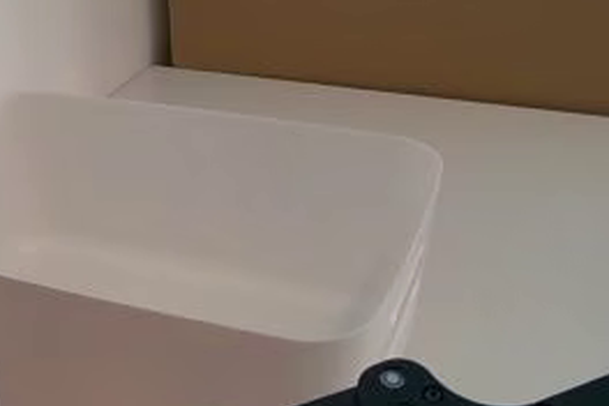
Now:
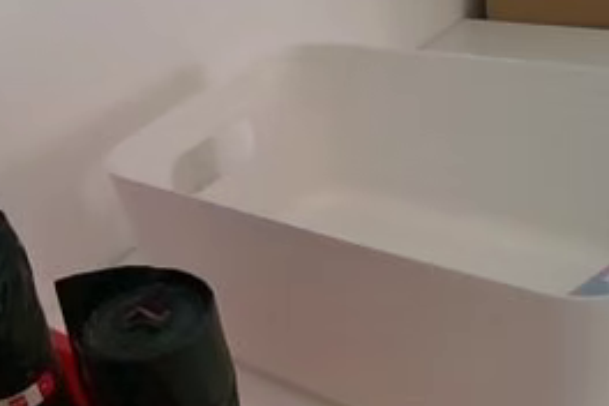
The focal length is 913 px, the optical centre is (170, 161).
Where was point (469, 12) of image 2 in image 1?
[156, 58]
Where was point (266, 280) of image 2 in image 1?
[1, 339]
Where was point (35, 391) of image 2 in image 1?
out of view
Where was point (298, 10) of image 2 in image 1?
[1, 55]
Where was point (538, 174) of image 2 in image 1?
[241, 217]
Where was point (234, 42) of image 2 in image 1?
out of view
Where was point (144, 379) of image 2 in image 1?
out of view
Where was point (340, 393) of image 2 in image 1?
out of view
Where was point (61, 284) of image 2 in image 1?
out of view
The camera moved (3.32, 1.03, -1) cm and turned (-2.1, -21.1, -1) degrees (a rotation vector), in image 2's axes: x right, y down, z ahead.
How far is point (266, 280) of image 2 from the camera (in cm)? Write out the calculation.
Match in image 1: (1, 339)
Lens distortion: small
Corrected for the turn = (1, 339) rotated by (2.1, 21.1, 1) degrees = (338, 304)
Shift in x = 338 - 266 = 72 px
Pixels from centre = 338 - 170 = 168 px
Depth = (focal length * move right - pixels from centre * move ahead) / shift = (913 * 3.32 - 168 * (-1)) / 72 = (3031.16 - (-168)) / 72 = 3199.16 / 72 = 44.4 cm
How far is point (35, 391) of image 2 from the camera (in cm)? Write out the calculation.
Match in image 1: out of view, so can't triangulate
Depth ~ 37.9 cm
